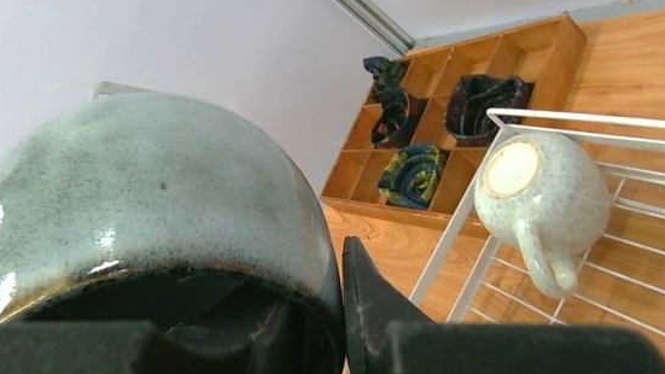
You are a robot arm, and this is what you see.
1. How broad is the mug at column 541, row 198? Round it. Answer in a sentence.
The real-world width of the mug at column 541, row 198 is close to 9 cm.
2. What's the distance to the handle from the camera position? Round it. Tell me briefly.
Measured from the camera, the handle is 35 cm away.
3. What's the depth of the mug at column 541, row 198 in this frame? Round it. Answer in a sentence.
The camera depth at the mug at column 541, row 198 is 34 cm.
